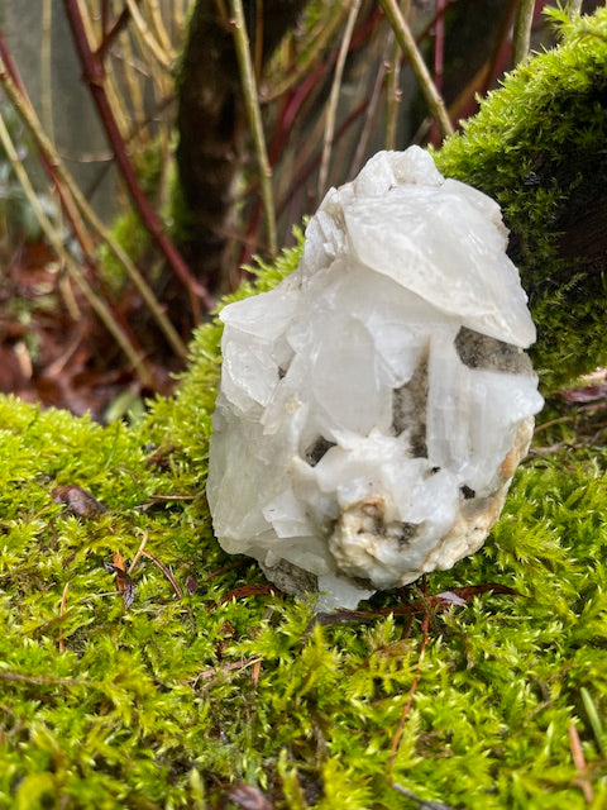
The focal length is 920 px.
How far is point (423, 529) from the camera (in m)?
0.190
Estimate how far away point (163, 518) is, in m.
0.232
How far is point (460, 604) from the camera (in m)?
0.207
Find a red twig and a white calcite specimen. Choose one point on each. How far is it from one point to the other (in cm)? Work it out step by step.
Red twig: pixel (410, 694), depth ≈ 18.7 cm
White calcite specimen: pixel (374, 390), depth ≈ 19.4 cm
Gap across the image ≈ 6.2 cm
Depth gap = 19.4 - 18.7 = 0.7 cm
Distance = √(gap across the image² + depth gap²) = √(6.2² + 0.7²) = 6.2 cm
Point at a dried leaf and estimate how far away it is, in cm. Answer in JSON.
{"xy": [249, 591], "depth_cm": 21.1}
